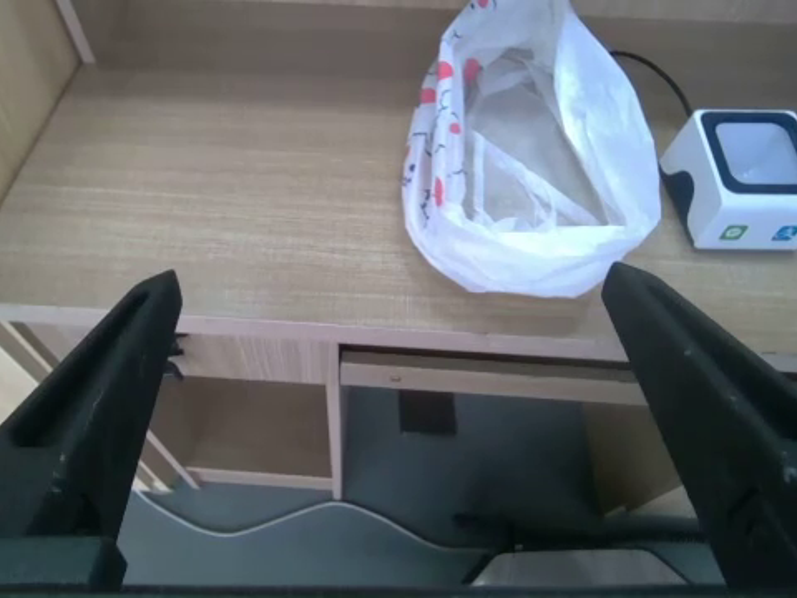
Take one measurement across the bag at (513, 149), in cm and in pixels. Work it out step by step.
Real size ≈ 19.8 cm
Opposite edges: (409, 149), (655, 149)
Size in pixels = 655 − 409 = 246 px
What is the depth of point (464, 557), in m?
0.96
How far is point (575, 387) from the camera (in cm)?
51.8
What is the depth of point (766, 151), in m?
0.45
